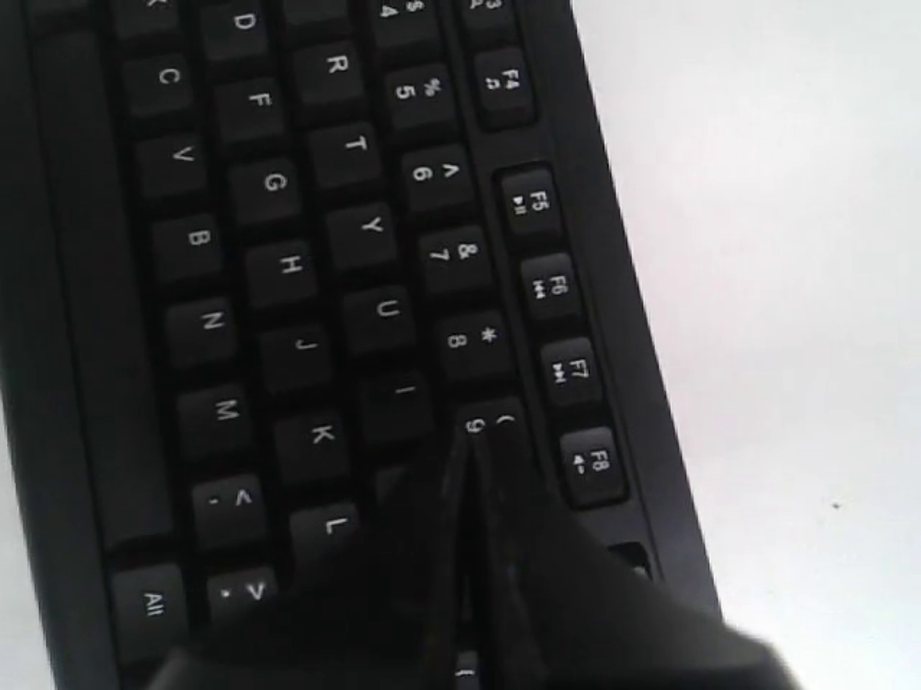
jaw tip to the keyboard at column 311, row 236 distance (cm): 7
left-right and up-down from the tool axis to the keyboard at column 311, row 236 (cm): left by 3, up by 4
